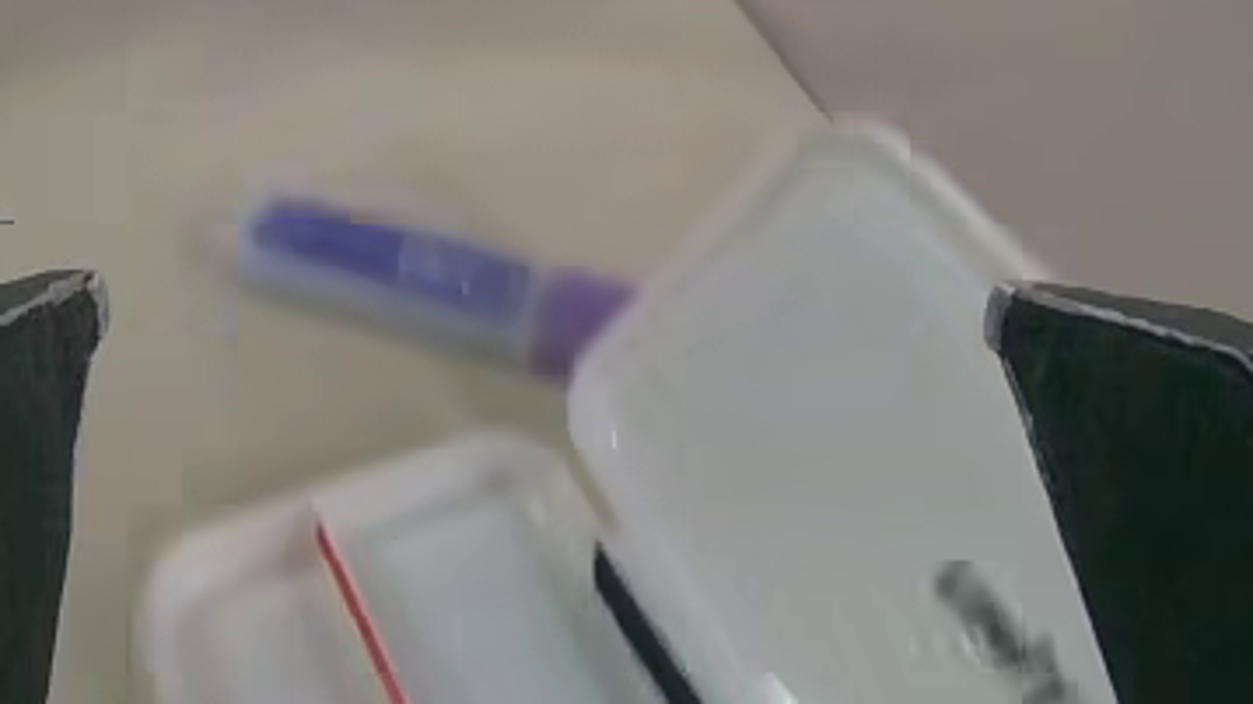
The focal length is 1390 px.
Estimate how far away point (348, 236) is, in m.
0.317
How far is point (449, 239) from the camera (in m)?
0.317
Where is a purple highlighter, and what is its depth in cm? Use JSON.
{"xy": [435, 288], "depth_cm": 30.7}
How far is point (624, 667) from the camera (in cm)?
25.2
